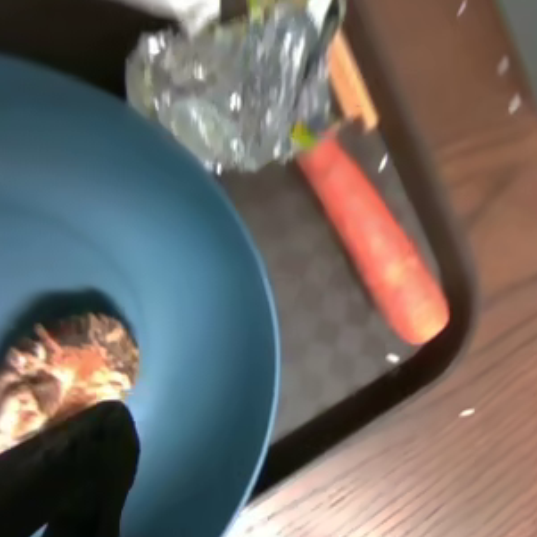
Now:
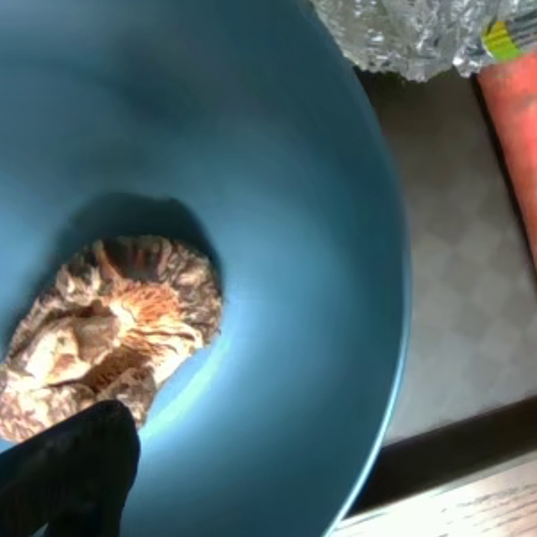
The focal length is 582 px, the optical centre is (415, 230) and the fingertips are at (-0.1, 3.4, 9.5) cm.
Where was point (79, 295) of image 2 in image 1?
[30, 366]
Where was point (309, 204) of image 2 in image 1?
[193, 265]
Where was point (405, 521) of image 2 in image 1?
[308, 489]
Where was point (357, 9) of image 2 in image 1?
[202, 130]
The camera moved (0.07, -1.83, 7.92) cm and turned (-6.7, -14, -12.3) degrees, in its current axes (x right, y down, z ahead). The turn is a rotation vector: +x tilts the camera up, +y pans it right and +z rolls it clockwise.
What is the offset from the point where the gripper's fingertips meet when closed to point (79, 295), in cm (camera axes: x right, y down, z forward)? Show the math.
Same point in image 1: (30, 366)
Lens distortion: small
With the camera's turn undone = (30, 366) rotated by (6.7, 14, 12.3) degrees = (201, 225)
Shift in x = 201 - 79 = 122 px
Pixels from centre = 201 - 415 = -214 px
Depth = (focal length × move right - pixels from centre × move ahead) / shift = (582 × 0.07 - (-214) × 7.92) / 122 = (40.74 - (-1694.88)) / 122 = 1735.62 / 122 = 14.2 cm
Right of the camera = (x - centre x) × depth / focal length = (79 - 415) × 14.2 / 582 = -8.2 cm
Down from the camera = (y - centre y) × depth / focal length = (295 - 230) × 14.2 / 582 = 1.6 cm
Offset = (right, down, depth) - fingertips = (-8.2, 1.6, 14.2) - (-0.1, 3.4, 9.5) = (-8.1, -1.8, 4.7) cm
Between the fingers? no
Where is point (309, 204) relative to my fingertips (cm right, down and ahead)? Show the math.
Same point in image 1: (193, 265)
Lens distortion: small
With the camera's turn undone = (193, 265) rotated by (6.7, 14, 12.3) degrees = (348, 166)
Shift in x = 348 - 309 = 39 px
Pixels from centre = 348 - 415 = -67 px
Depth = (focal length × move right - pixels from centre × move ahead) / shift = (582 × 0.07 - (-67) × 7.92) / 39 = (40.74 - (-530.64)) / 39 = 571.38 / 39 = 14.7 cm
Right of the camera = (x - centre x) × depth / focal length = (309 - 415) × 14.7 / 582 = -2.7 cm
Down from the camera = (y - centre y) × depth / focal length = (204 - 230) × 14.7 / 582 = -0.7 cm
Offset = (right, down, depth) - fingertips = (-2.7, -0.7, 14.7) - (-0.1, 3.4, 9.5) = (-2.6, -4.1, 5.2) cm
Between the fingers? no
